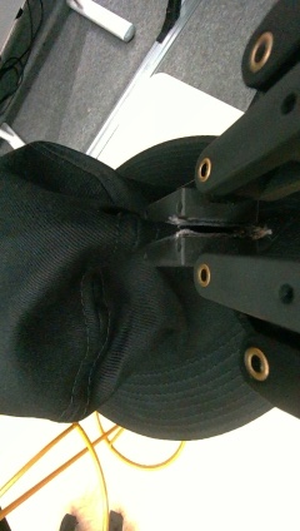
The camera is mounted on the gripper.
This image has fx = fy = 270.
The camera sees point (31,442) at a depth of 1.6 feet.
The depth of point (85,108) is 4.3 feet.
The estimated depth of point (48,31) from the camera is 4.9 feet.
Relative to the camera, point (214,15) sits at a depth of 3.4 feet.
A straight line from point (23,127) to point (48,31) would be 1.8 feet long.
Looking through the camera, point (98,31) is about 4.3 feet away.
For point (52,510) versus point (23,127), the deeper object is point (23,127).
